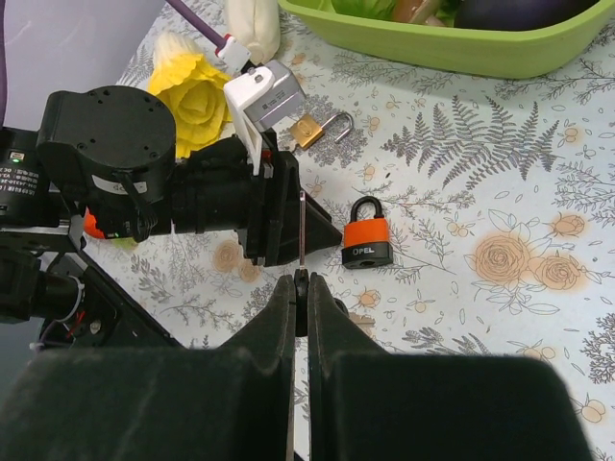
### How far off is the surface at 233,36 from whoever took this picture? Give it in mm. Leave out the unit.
478

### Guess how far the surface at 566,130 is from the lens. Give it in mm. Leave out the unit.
318

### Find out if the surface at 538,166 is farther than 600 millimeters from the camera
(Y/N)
N

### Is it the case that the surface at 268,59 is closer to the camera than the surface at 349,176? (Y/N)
N

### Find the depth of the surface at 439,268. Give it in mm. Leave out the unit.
330

